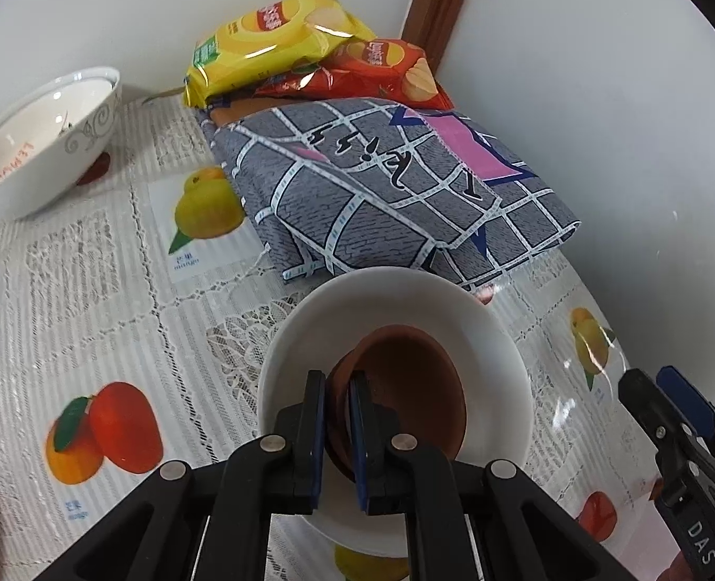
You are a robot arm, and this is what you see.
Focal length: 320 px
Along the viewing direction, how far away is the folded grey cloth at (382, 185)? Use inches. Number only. 8
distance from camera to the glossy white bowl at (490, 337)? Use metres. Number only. 0.15
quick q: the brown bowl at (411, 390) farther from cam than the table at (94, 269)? no
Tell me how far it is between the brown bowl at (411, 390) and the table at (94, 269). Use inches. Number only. 8
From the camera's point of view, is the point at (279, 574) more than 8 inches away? no
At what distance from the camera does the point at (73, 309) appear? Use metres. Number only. 0.15
